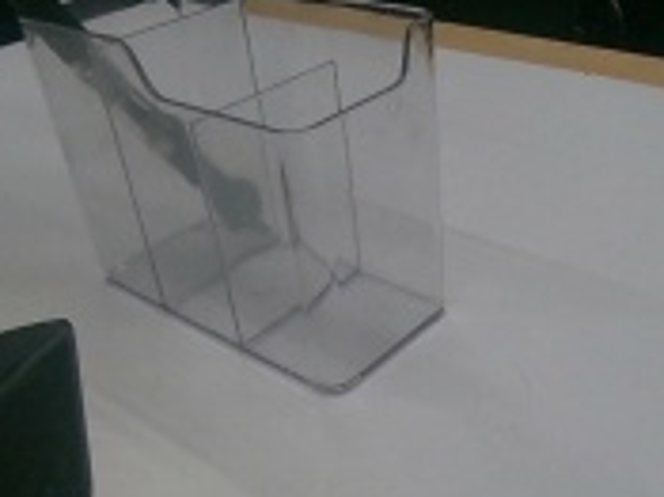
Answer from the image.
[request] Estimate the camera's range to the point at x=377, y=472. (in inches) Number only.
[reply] 8.7
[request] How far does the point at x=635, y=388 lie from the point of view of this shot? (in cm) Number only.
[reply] 23.6
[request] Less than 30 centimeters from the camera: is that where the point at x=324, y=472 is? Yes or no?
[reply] Yes
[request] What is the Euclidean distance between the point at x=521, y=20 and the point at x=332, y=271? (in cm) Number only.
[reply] 170.7
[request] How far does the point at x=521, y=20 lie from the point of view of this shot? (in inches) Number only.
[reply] 71.3
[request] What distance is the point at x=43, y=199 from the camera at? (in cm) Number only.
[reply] 39.7
